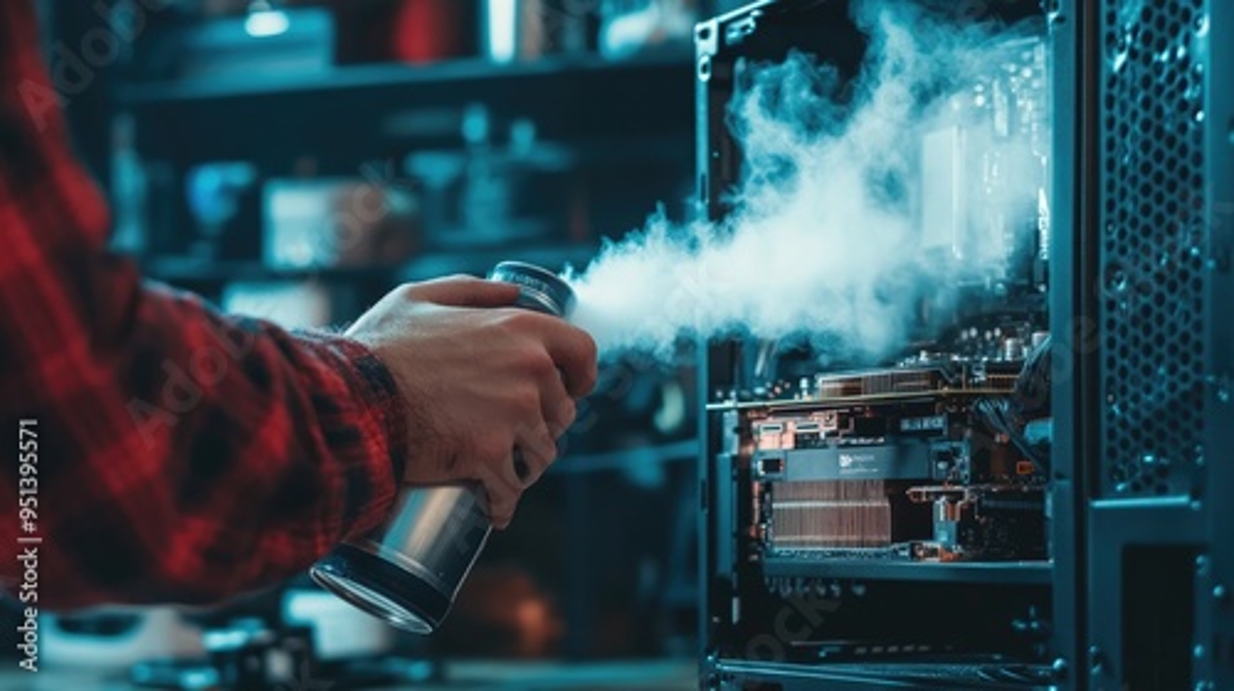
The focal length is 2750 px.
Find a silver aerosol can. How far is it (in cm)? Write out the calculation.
Position in the image: (430, 519)
Endpoints: (381, 618), (554, 277)
Span in pixels = sqrt((554 - 381)^2 + (618 - 277)^2) = 382 px
Actual span ≈ 19.5 cm
Depth = focal length * actual span / span in pixels = 2750 * 19.5 / 382 = 140.4 cm
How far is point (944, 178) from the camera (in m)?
1.552
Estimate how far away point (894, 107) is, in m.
1.580
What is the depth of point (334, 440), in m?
1.194
